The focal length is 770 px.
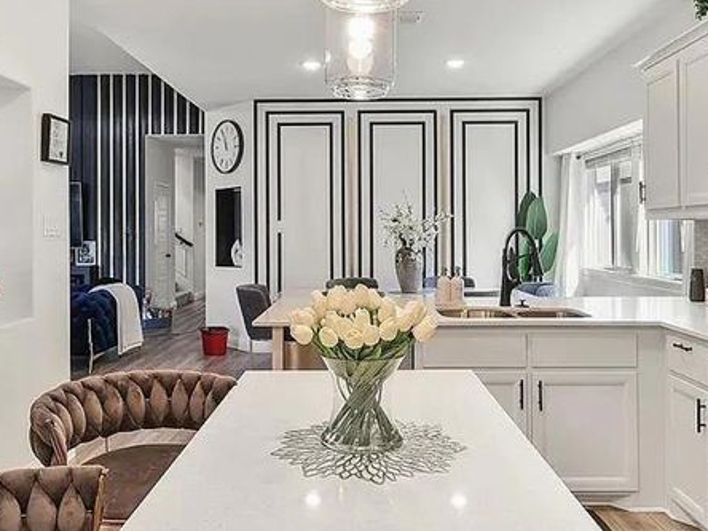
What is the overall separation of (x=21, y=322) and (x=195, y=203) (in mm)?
8674

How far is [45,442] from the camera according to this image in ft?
6.18

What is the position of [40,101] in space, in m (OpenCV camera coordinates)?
(-1.61, -0.85, 3.93)

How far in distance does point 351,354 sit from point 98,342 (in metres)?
6.04

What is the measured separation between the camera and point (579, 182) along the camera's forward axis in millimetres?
7354

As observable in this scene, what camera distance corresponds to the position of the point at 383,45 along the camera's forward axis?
10.4ft

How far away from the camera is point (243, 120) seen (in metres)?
8.06

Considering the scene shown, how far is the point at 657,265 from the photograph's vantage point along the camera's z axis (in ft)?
17.9

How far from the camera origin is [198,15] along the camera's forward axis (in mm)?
4744

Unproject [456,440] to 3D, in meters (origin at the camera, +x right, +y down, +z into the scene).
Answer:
(0.22, 0.38, 1.68)

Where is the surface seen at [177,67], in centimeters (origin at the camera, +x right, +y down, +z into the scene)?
(-145, -163, 628)

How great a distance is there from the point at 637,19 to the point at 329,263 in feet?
13.3

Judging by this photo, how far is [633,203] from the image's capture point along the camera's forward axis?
5917mm

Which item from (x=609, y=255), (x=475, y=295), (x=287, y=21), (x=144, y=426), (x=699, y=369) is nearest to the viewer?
(x=144, y=426)

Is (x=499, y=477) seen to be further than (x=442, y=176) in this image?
No

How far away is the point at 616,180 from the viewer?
633 centimetres

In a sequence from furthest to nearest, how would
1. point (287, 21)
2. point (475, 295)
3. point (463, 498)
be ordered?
1. point (475, 295)
2. point (287, 21)
3. point (463, 498)

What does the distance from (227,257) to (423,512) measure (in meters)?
7.21

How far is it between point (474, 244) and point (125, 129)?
14.5 ft

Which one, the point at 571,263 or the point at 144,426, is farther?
the point at 571,263

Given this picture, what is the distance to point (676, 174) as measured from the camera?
383 cm

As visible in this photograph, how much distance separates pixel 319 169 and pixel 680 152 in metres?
4.65
